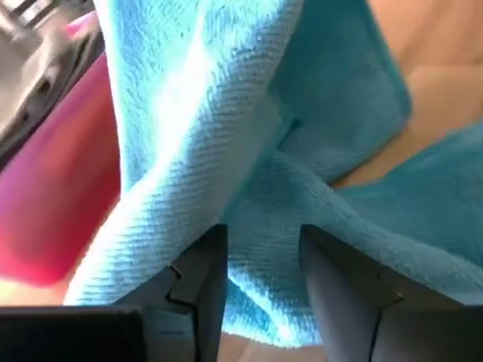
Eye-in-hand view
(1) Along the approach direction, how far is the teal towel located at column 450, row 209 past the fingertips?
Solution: 0.007 meters.
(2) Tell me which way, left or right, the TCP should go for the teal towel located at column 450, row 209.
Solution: Right.
